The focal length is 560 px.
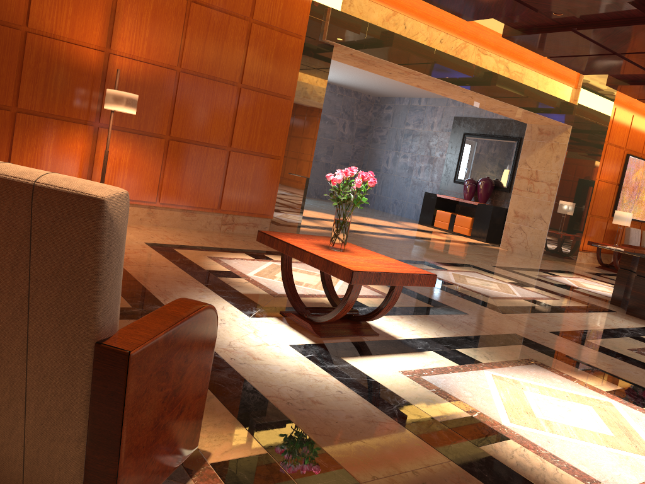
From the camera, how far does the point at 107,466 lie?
146cm

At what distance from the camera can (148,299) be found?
377 centimetres

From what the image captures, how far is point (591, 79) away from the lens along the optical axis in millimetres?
11188

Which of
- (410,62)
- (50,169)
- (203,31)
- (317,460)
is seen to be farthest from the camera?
(410,62)

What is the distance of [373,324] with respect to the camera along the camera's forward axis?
13.8 feet

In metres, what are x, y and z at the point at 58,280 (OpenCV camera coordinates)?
(-0.66, 0.15, 1.40)

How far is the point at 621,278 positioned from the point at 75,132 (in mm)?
6844

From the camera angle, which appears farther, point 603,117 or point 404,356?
point 603,117

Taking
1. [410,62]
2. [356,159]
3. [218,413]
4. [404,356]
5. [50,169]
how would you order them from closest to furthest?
[218,413] → [404,356] → [50,169] → [410,62] → [356,159]

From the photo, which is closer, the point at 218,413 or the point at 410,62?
the point at 218,413

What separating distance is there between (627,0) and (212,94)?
15.1 ft

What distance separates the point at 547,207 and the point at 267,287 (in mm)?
8421

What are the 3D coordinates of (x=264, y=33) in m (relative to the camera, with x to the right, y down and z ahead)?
(-0.72, -2.34, 7.01)

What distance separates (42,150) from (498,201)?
1060cm

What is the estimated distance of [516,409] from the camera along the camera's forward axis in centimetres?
304

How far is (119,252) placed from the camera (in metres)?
1.41

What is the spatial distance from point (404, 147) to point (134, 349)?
1550cm

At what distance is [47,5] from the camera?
18.4 feet

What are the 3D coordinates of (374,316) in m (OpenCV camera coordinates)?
(0.36, 0.66, 3.82)

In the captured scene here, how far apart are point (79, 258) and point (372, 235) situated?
8820 millimetres

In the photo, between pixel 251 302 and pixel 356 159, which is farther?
pixel 356 159

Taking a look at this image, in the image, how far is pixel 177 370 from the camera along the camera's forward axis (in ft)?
5.51

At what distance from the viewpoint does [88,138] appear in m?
6.06
